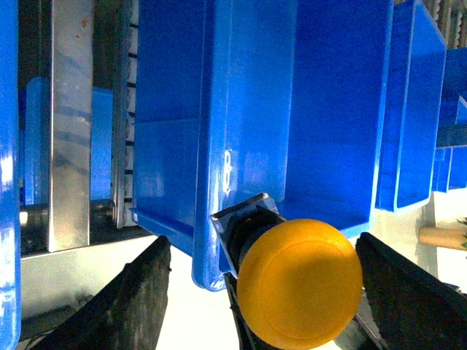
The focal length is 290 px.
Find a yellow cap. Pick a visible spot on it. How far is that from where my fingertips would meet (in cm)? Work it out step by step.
Where the fingertips would meet: pixel (258, 240), depth ≈ 10.2 cm
Yellow cap: pixel (300, 284), depth ≈ 8.4 cm
Ahead = object depth - fingertip depth = 8.4 - 10.2 = -1.8 cm
Right of the fingertips ≈ 1.1 cm
Down from the fingertips ≈ 0.9 cm
Distance = √(ahead² + right² + down²) = √((-1.8)² + 1.1² + 0.9²) = 2.3 cm
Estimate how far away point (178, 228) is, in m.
0.262
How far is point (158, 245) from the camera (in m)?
0.090
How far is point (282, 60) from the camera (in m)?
0.519
